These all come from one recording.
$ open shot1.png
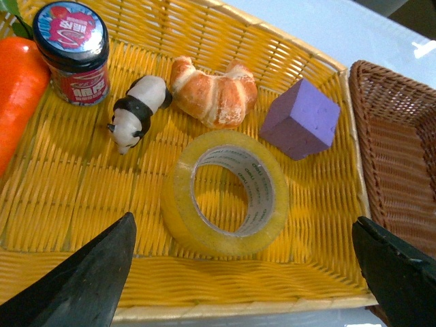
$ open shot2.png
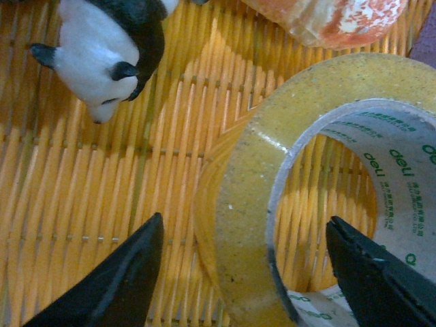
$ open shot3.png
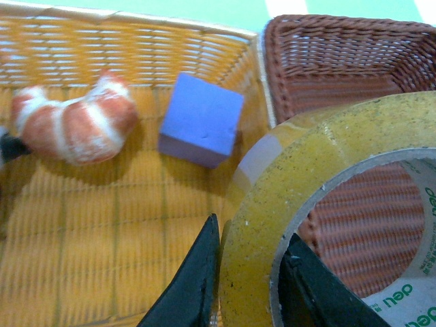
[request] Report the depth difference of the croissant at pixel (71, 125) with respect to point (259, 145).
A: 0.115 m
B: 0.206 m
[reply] A
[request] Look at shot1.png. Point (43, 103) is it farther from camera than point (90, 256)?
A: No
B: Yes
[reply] B
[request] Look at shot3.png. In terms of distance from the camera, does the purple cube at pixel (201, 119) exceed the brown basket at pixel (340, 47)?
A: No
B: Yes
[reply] A
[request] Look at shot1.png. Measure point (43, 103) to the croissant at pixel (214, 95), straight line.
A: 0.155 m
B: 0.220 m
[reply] A
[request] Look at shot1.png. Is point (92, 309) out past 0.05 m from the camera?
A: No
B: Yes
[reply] B
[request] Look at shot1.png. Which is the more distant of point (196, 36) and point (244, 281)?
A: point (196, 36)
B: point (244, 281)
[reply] A
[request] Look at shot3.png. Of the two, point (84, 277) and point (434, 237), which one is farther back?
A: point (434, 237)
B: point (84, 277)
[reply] B
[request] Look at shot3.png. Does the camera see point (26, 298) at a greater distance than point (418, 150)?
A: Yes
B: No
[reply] A
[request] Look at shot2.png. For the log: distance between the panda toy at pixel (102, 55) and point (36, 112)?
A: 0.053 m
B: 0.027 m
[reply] A
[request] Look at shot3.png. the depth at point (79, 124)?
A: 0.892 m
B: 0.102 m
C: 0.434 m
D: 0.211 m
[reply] D
